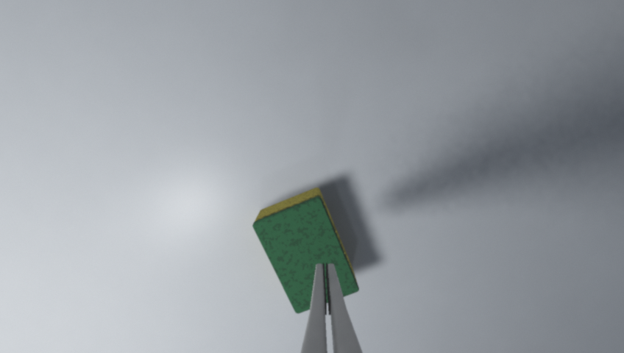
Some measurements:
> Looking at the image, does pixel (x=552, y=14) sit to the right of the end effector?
yes
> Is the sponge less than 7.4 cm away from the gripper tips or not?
yes
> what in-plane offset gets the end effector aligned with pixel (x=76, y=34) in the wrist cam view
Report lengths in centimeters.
19.5 cm left / 16.3 cm up
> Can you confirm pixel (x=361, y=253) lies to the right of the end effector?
yes
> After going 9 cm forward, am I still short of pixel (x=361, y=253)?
no
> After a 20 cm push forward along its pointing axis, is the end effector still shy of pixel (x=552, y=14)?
no
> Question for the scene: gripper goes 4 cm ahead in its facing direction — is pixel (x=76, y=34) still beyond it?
yes
